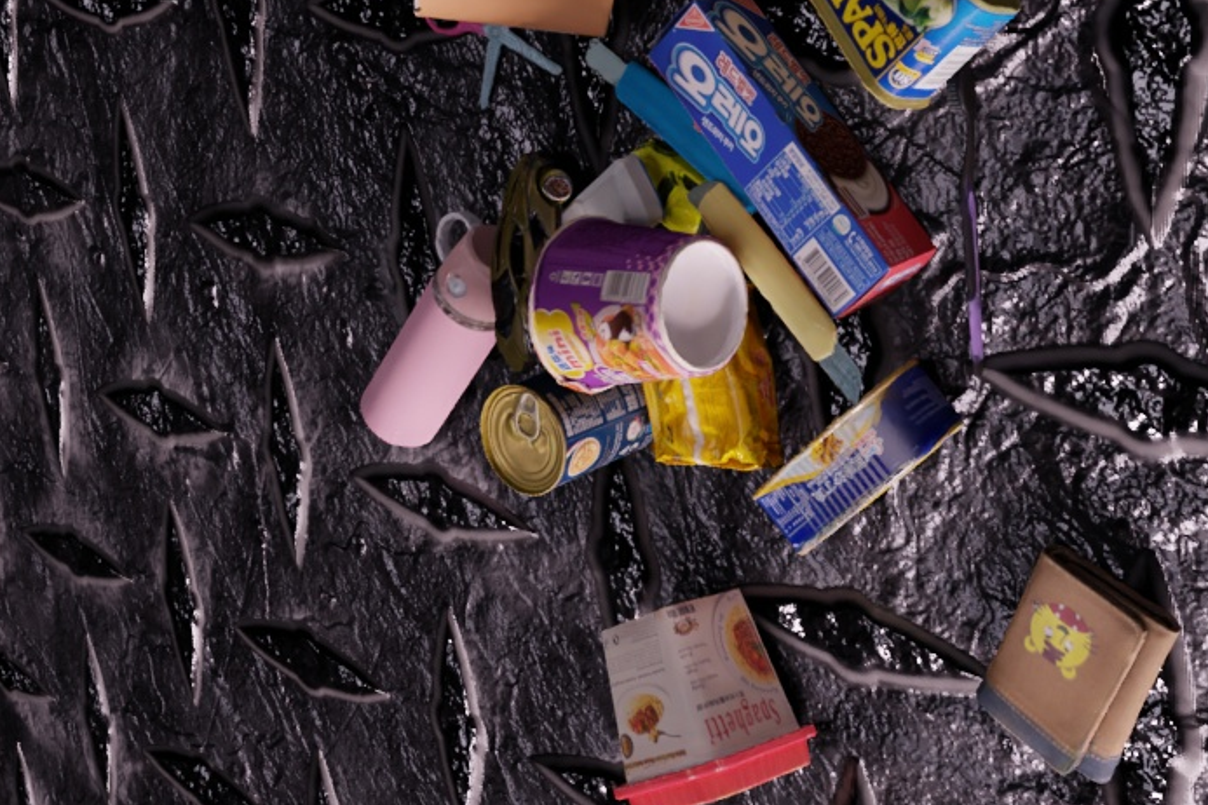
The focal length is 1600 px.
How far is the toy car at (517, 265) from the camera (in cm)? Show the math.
Opposite edges: (550, 159), (499, 354)
Physical size ≈ 13.8 cm
Size in pixels = sqrt((550 - 499)^2 + (354 - 159)^2) = 202 px
Depth = focal length * physical size / size in pixels = 1600 * 13.8 / 202 = 109.3 cm
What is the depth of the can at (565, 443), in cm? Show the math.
Opposite edges: (480, 436), (651, 436)
Physical size ≈ 11.6 cm
Size in pixels = 651 - 480 = 171 px
Depth = focal length * physical size / size in pixels = 1600 * 11.6 / 171 = 108.5 cm
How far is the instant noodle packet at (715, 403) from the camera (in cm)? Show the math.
Opposite edges: (753, 307), (753, 471)
Physical size ≈ 10.8 cm
Size in pixels = 471 - 307 = 164 px
Depth = focal length * physical size / size in pixels = 1600 * 10.8 / 164 = 105.4 cm
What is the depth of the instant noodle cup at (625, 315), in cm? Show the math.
Opposite edges: (527, 308), (748, 307)
Physical size ≈ 13.5 cm
Size in pixels = sqrt((748 - 527)^2 + (308 - 307)^2) = 221 px
Depth = focal length * physical size / size in pixels = 1600 * 13.5 / 221 = 97.7 cm
